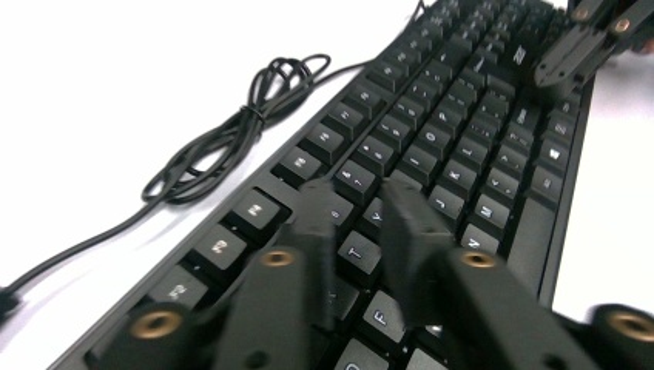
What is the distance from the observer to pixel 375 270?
0.398 ft

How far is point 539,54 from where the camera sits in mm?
239

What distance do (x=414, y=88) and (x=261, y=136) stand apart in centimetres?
8.8

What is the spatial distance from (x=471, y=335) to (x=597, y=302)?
13.5 centimetres

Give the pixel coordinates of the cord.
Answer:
(224, 142)

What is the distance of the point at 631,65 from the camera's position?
0.28 meters

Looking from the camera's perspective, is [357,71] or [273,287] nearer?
[273,287]

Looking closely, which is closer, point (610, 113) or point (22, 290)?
point (22, 290)

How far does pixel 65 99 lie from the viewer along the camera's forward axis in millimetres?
173

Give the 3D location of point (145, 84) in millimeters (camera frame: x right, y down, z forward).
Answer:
(-102, -57, 188)

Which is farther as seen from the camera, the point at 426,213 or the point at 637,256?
the point at 637,256

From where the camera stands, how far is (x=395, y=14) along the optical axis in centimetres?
27.5

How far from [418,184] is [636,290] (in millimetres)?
114

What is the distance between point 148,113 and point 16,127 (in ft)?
0.19

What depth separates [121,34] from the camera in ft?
0.69

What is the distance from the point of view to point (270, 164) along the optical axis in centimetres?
14.3

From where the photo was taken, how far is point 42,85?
176 millimetres

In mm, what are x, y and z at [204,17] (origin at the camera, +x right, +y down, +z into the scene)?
(-85, -118, 234)
